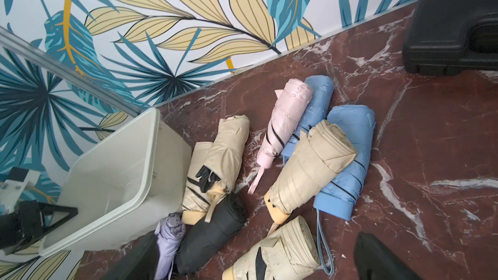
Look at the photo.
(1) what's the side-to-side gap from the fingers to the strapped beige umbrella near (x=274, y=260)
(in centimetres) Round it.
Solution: right 2 cm
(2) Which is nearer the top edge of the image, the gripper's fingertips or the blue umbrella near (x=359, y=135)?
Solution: the blue umbrella near (x=359, y=135)
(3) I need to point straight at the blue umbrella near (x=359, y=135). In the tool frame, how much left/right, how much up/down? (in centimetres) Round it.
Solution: right 15 cm / down 7 cm
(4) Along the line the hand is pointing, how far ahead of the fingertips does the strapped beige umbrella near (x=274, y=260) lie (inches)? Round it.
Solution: 5 in
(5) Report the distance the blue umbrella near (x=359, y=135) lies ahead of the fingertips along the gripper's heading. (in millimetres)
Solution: 215 mm
